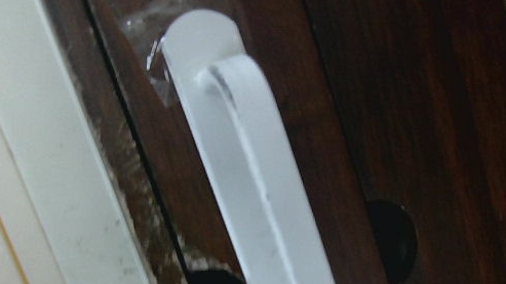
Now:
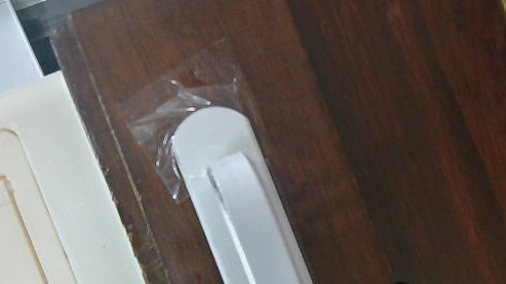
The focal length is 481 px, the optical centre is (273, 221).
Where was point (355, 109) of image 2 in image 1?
[350, 13]
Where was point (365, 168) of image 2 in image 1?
[357, 79]
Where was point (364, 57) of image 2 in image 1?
out of view
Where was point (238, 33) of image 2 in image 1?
out of view
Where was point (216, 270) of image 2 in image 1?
[200, 177]
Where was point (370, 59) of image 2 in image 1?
out of view
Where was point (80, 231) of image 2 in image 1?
[30, 124]
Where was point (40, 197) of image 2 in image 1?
out of view
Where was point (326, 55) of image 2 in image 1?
out of view
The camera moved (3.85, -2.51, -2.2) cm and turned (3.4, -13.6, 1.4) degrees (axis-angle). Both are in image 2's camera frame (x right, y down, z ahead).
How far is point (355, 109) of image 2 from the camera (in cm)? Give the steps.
In image 1: (350, 13)
Lens distortion: small
With the camera's turn undone = (350, 13) rotated by (-3.4, 13.6, -1.4) degrees = (465, 30)
Disparity in x = 465 - 355 = 110 px
Pixels from centre = 465 - 273 = 192 px
Depth = (focal length * move right - pixels from centre * move ahead) / disparity = (481 * 3.85 - 192 * (-2.2)) / 110 = (1851.85 - (-422.4)) / 110 = 2274.25 / 110 = 20.7 cm
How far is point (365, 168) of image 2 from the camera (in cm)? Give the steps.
In image 1: (357, 79)
Lens distortion: small
With the camera's turn undone = (357, 79) rotated by (-3.4, 13.6, -1.4) degrees = (476, 97)
Disparity in x = 476 - 365 = 111 px
Pixels from centre = 476 - 273 = 203 px
Depth = (focal length * move right - pixels from centre * move ahead) / disparity = (481 * 3.85 - 203 * (-2.2)) / 111 = (1851.85 - (-446.6)) / 111 = 2298.45 / 111 = 20.7 cm
